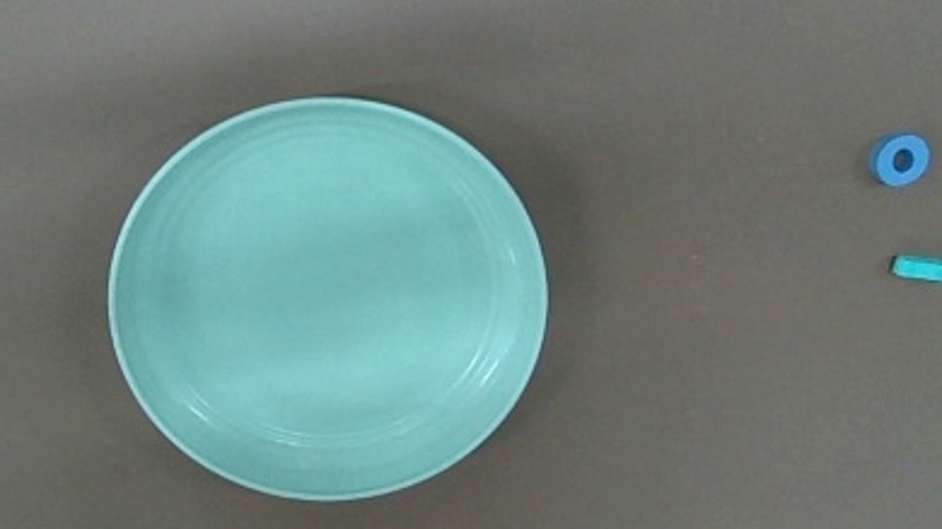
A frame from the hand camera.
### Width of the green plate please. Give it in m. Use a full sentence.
The physical width of the green plate comes out to 0.197 m.

